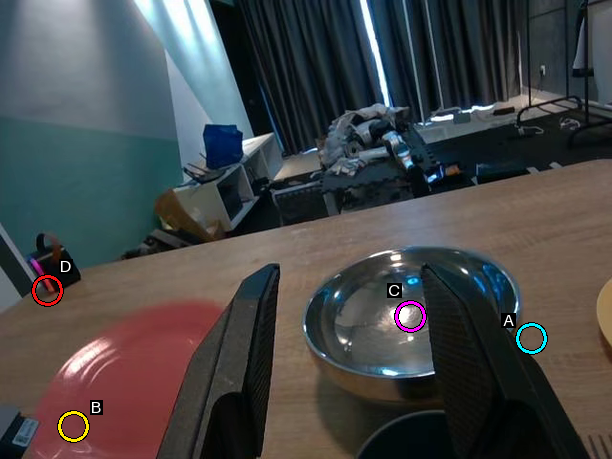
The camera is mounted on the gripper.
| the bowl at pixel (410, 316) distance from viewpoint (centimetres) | 32.5 |
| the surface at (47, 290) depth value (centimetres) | 80.0 |
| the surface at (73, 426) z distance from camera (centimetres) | 37.5 |
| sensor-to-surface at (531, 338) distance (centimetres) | 31.7 |
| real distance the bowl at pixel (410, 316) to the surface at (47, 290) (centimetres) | 79.1 |
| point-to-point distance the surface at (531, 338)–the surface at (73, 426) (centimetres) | 42.9 |
